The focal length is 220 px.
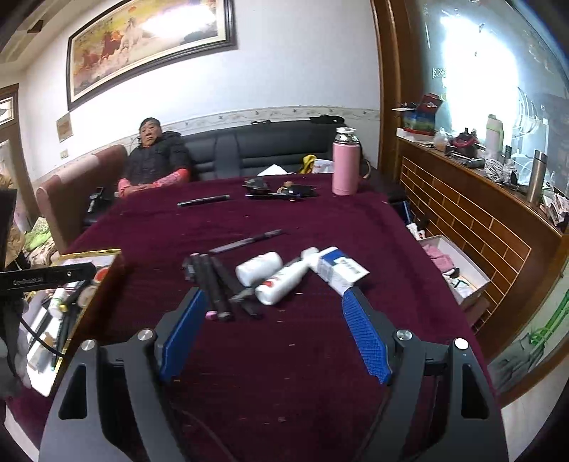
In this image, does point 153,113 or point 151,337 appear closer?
point 151,337

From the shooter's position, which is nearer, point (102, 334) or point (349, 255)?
point (102, 334)

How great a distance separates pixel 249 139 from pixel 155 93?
96.4 centimetres

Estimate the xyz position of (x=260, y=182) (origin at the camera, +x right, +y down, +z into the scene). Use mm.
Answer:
(-34, -135, 562)

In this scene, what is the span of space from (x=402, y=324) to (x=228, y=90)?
1.784m

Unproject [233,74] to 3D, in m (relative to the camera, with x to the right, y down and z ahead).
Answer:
(-0.310, -1.224, 1.345)

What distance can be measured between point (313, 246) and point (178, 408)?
0.333m

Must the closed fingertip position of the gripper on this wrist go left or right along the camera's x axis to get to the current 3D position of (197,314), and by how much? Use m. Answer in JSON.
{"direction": "left", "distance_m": 0.038}

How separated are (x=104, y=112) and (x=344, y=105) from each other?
216.1cm

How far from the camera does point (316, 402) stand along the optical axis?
0.171 meters

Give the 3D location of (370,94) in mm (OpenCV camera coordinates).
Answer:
(783, -1134, 1394)

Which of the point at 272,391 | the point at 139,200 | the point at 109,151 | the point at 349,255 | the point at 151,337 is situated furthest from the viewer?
the point at 109,151

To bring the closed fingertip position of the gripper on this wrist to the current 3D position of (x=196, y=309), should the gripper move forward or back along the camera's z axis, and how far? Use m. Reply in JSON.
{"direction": "back", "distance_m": 0.033}

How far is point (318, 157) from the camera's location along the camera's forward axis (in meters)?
1.434

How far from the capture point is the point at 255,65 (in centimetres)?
131.0

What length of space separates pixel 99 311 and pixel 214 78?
68.30 inches

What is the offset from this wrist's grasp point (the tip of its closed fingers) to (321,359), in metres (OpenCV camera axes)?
(0.053, 0.105, 0.085)

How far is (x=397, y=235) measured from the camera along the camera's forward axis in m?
0.391

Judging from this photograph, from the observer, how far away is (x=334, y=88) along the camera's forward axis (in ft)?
4.593

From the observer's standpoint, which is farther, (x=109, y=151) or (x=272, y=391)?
(x=109, y=151)

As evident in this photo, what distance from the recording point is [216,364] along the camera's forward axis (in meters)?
0.214

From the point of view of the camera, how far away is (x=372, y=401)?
159 millimetres

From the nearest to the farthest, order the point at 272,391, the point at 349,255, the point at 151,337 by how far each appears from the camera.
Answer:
the point at 151,337 → the point at 272,391 → the point at 349,255

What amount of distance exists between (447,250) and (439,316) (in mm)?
605

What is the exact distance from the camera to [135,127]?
1488mm

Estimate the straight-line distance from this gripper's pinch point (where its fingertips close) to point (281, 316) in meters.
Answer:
0.159

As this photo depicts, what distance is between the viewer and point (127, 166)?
4.132ft
